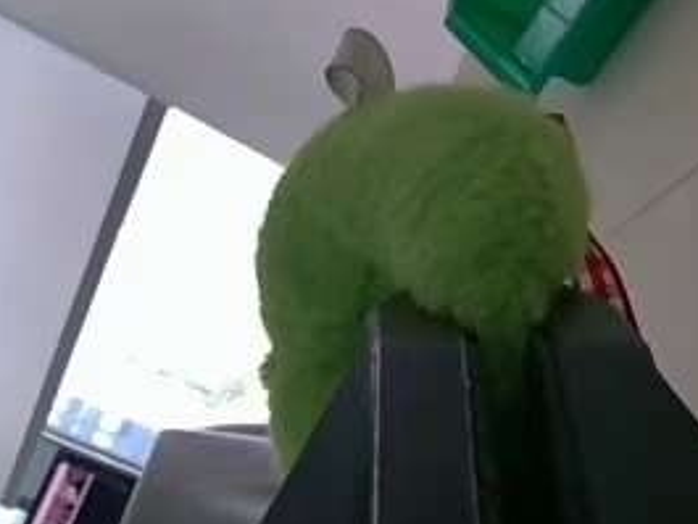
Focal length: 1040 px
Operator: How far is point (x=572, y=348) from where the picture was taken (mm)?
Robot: Maybe 76 mm.
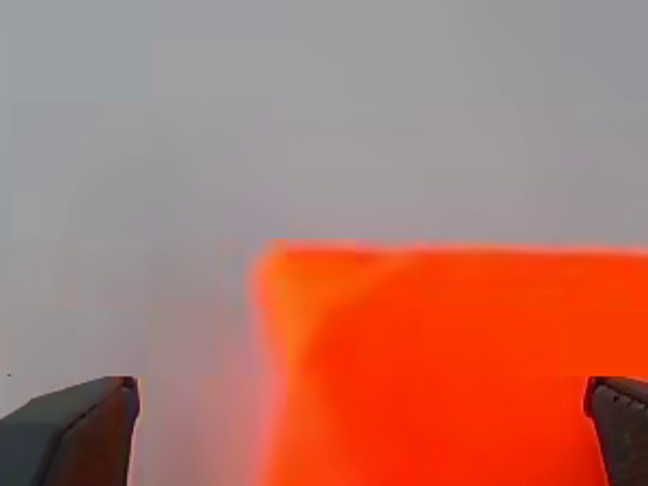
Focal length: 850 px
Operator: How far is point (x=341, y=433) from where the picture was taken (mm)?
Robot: Maybe 100 mm.
